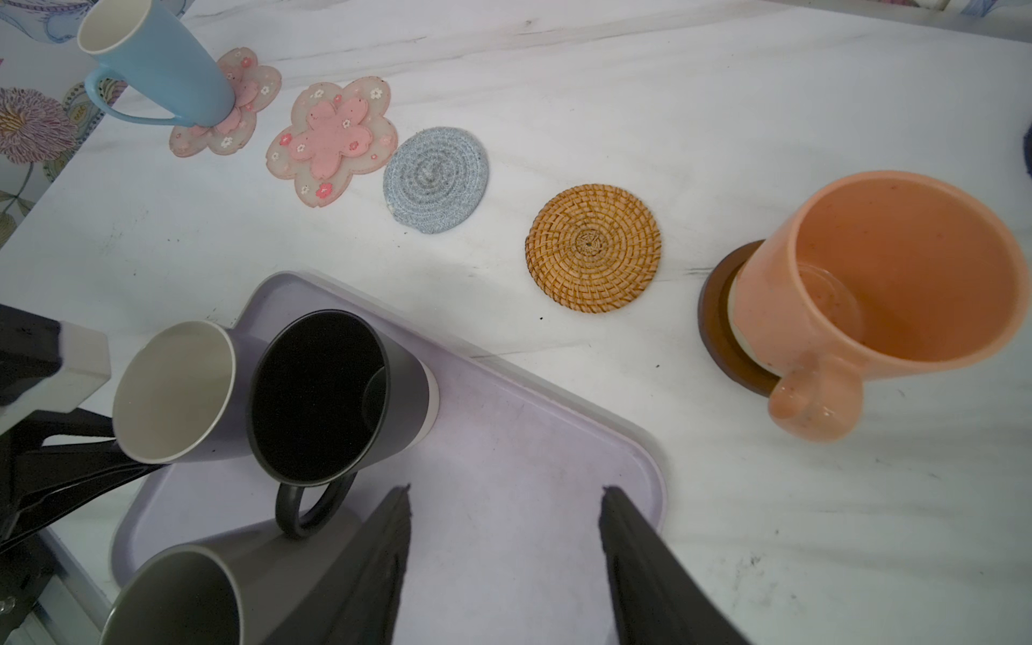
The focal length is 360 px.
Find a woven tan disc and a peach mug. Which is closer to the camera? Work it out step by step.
Woven tan disc: pixel (593, 240), depth ≈ 29.9 cm
Peach mug: pixel (883, 287), depth ≈ 21.5 cm
Depths: 21.5 < 29.9
Closer to the camera: peach mug
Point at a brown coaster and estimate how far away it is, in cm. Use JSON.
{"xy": [725, 350], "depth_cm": 25.2}
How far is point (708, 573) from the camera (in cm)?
22.8
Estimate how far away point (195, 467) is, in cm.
31.3
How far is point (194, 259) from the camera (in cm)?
38.3
